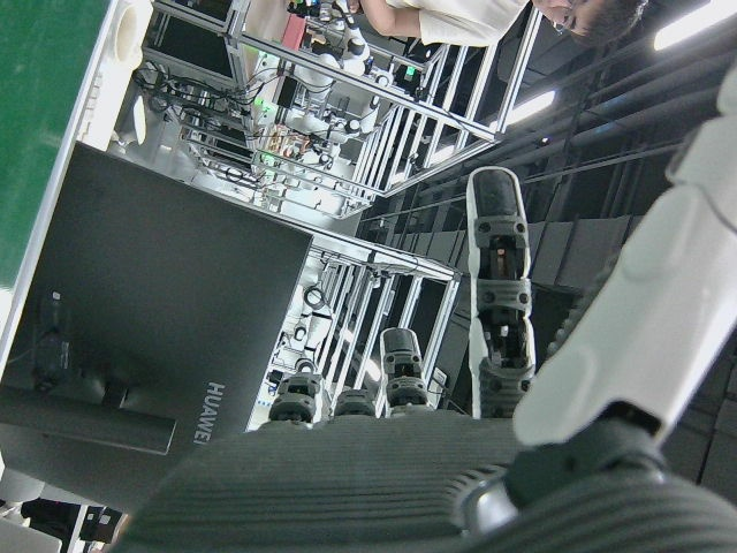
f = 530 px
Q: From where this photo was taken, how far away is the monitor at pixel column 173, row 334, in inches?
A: approximately 23.3 in
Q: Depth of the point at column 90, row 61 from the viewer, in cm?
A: approximately 23.3 cm
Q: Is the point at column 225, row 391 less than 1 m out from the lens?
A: yes
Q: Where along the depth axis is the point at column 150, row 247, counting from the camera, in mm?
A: approximately 547 mm
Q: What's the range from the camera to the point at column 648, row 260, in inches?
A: approximately 2.9 in
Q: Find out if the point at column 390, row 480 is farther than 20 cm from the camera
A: no
